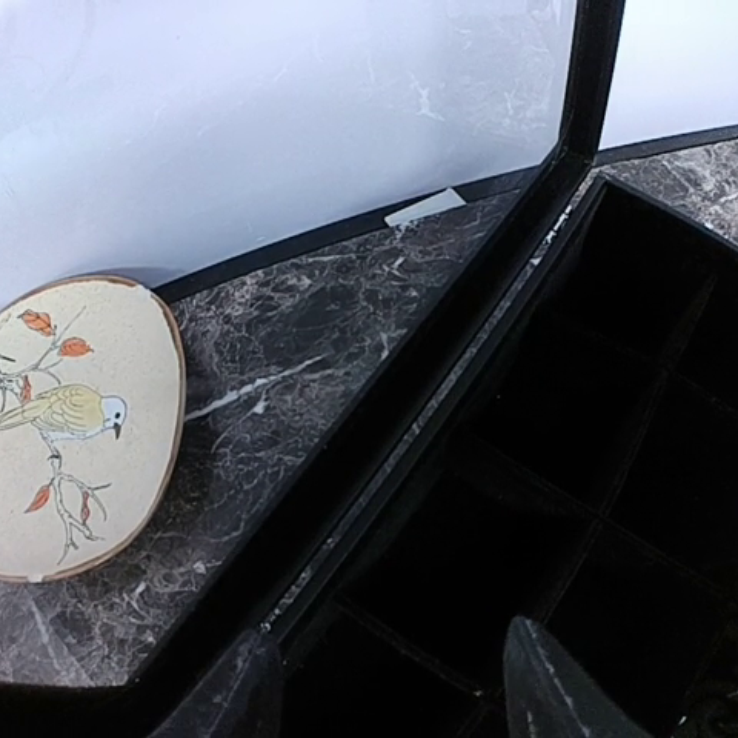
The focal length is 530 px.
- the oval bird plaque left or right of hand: left
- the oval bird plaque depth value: 28 centimeters
